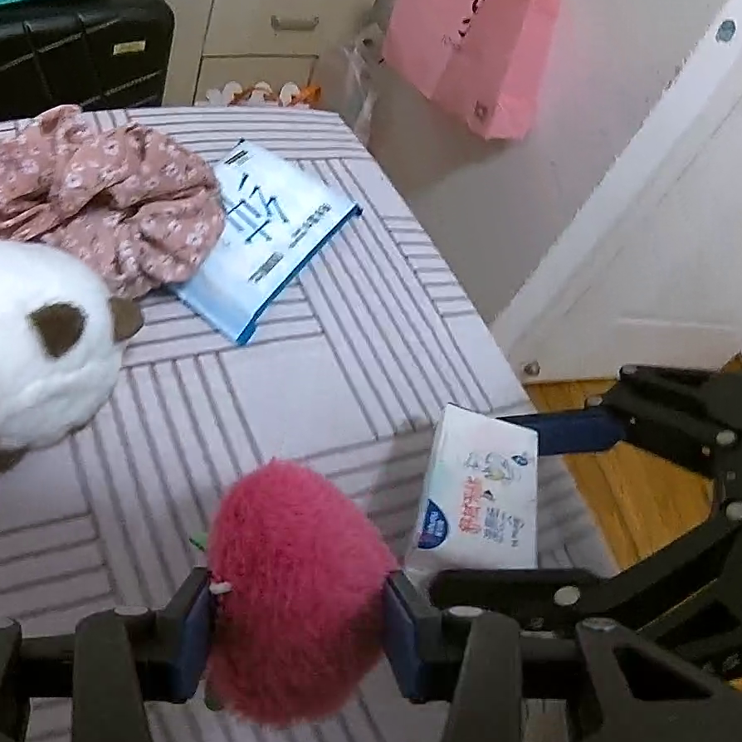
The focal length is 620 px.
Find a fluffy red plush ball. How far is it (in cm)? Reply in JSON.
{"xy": [295, 583], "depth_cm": 13.2}
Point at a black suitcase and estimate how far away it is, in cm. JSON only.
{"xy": [45, 52], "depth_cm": 63.5}
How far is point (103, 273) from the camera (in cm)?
22.2
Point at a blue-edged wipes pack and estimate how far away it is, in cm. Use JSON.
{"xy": [265, 235], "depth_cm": 29.1}
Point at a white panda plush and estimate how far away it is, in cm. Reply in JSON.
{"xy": [20, 351], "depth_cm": 17.5}
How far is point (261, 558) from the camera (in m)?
0.14
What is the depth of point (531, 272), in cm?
86.9
